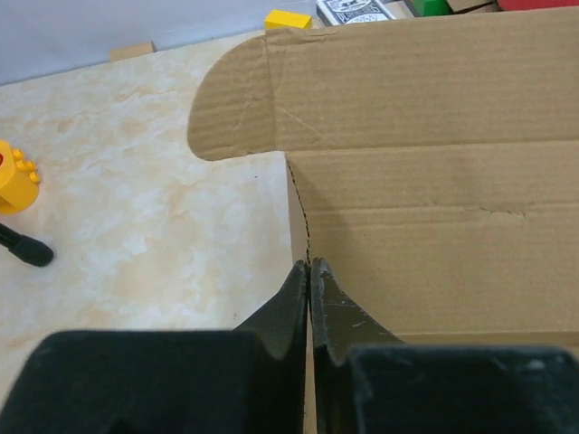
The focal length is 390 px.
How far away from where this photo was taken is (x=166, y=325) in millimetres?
282

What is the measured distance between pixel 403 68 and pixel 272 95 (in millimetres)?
51

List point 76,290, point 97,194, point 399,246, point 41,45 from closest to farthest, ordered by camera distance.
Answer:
point 399,246, point 76,290, point 97,194, point 41,45

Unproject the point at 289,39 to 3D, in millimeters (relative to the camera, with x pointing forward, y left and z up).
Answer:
(147, 0, 67)

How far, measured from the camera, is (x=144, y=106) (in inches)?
16.17

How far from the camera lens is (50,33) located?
450 mm

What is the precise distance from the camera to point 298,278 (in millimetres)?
123

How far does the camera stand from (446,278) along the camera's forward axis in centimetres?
18.1

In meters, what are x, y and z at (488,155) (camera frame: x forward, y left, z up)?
(0.157, -0.083, 0.025)

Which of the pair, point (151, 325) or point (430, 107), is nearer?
point (430, 107)

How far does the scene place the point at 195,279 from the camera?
11.77 inches

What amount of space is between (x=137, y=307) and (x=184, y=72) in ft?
0.872

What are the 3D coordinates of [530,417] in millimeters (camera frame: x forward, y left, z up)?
(29, -19, -15)

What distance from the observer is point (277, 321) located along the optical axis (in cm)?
8.9

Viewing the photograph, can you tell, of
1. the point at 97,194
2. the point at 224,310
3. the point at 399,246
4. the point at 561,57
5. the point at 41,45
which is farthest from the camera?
the point at 41,45

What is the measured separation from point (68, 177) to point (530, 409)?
0.408 metres

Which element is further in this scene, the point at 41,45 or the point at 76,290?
the point at 41,45

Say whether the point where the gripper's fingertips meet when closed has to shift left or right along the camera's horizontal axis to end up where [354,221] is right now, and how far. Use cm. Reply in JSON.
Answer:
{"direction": "right", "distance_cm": 2.0}

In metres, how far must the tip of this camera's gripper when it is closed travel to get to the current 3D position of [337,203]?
0.036

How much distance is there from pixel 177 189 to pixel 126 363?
0.326 metres

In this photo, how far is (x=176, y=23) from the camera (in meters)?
0.467

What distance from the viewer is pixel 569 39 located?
136 mm

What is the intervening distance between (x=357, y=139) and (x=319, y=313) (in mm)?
88

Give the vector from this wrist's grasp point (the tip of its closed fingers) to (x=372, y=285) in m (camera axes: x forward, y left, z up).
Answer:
(0.038, -0.031, -0.014)

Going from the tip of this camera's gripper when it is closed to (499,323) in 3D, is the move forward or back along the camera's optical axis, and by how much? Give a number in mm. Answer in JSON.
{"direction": "forward", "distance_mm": 39}

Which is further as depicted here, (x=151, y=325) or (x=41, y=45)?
(x=41, y=45)

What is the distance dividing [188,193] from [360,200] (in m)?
0.211
